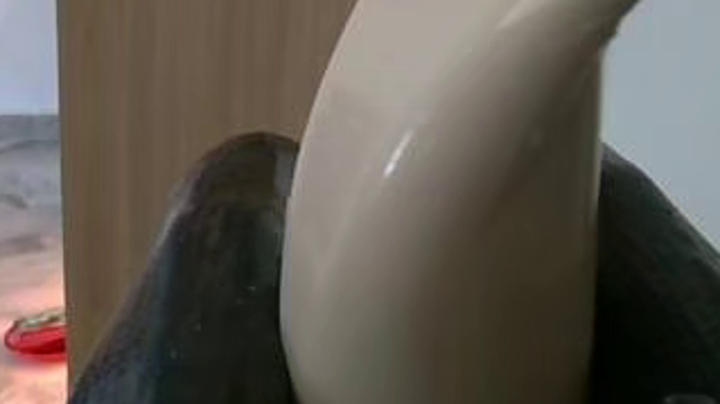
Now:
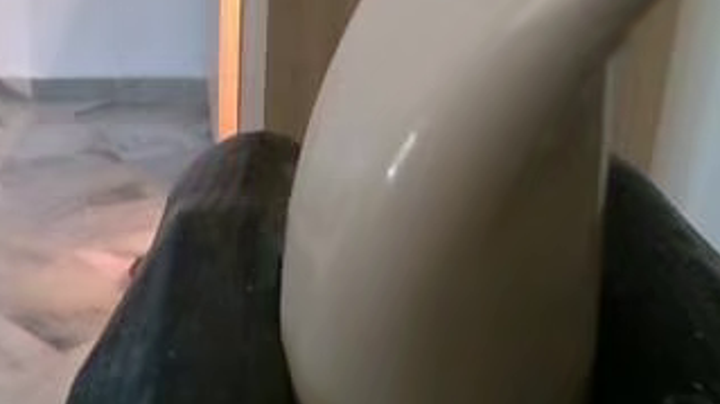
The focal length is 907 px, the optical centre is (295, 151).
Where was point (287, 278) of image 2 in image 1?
on the gripper
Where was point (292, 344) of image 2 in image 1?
on the gripper
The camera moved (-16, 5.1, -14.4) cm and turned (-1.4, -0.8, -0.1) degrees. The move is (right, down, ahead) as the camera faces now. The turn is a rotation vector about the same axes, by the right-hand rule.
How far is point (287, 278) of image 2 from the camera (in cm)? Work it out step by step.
Same point in image 1: it moves with the camera, so can't triangulate
Estimated depth ≈ 6.2 cm
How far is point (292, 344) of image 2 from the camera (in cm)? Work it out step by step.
Same point in image 1: it moves with the camera, so can't triangulate
Estimated depth ≈ 6.1 cm
